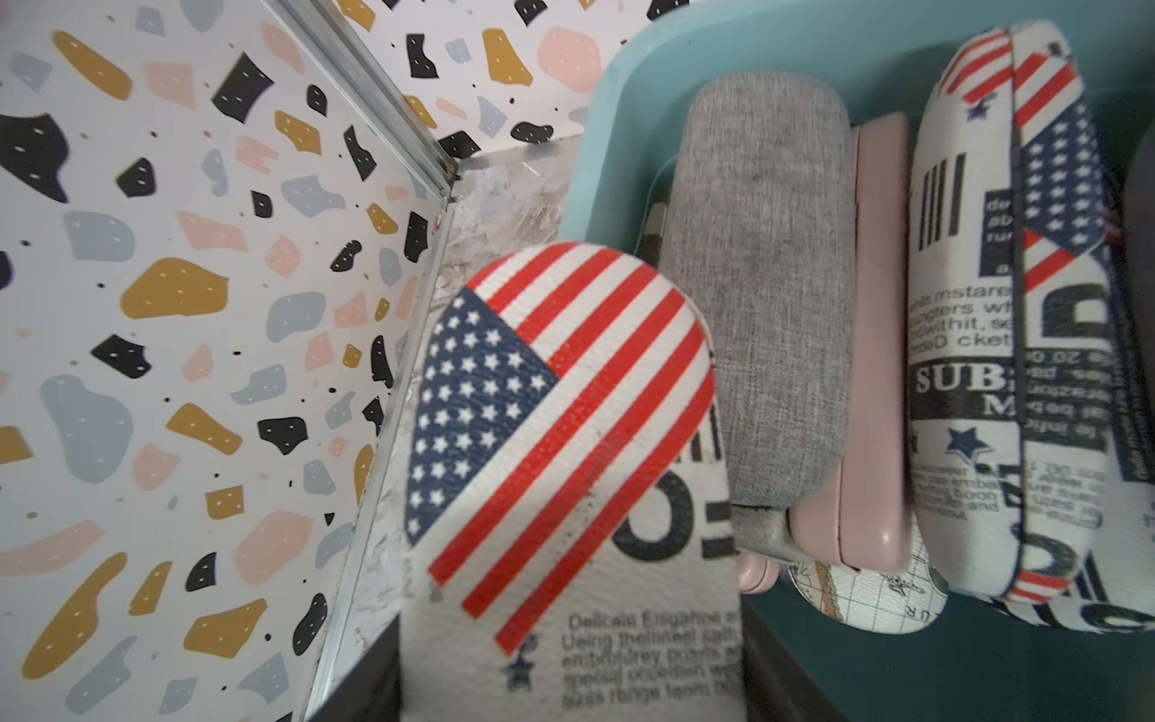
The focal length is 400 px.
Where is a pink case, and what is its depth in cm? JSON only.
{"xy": [852, 520], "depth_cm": 12.5}
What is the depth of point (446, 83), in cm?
40.1
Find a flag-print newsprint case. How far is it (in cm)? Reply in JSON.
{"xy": [571, 590], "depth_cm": 6.3}
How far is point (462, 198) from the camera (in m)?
0.445
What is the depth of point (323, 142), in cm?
37.9
